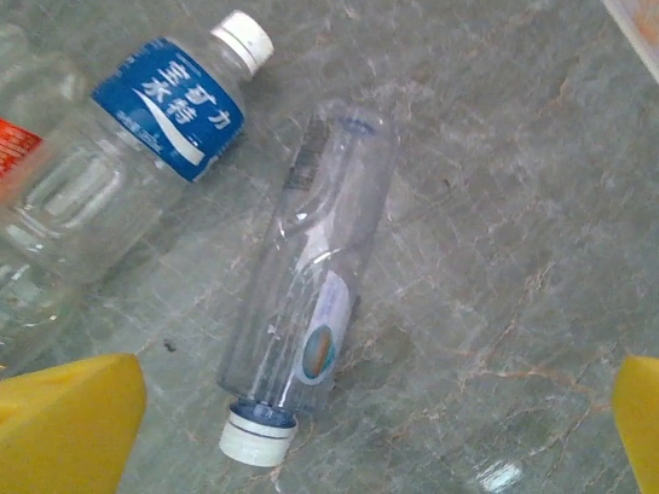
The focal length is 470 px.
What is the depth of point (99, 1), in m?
0.300
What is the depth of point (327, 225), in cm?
24.1
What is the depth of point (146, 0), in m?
0.303
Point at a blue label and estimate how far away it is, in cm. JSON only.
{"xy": [156, 143], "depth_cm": 22.7}
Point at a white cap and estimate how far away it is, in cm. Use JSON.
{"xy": [258, 439], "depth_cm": 21.6}
